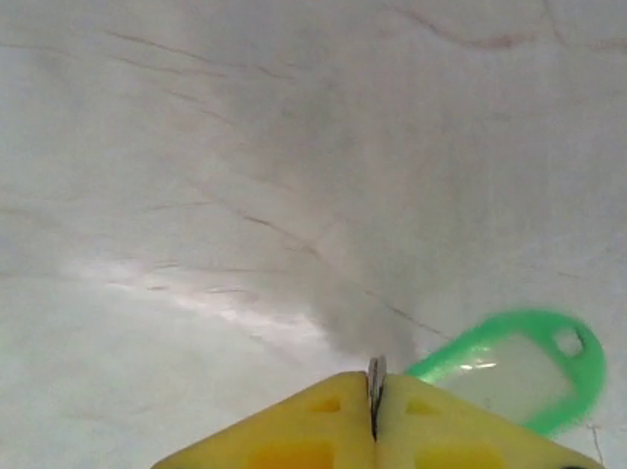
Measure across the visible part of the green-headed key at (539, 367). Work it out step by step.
True size ~ 3.5 cm
Endpoints: (462, 333), (600, 395)
Size in pixels = sqrt((600 - 462)**2 + (395 - 333)**2) = 151 px
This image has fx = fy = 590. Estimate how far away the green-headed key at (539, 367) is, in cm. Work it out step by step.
Depth = focal length * true size / size in pixels = 590 * 3.5 / 151 = 13.7 cm
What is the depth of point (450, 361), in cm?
13.0
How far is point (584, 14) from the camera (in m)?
0.114
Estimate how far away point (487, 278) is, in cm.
12.6
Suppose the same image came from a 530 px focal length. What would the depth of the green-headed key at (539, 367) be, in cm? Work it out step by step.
Depth = focal length * true size / size in pixels = 530 * 3.5 / 151 = 12.3 cm
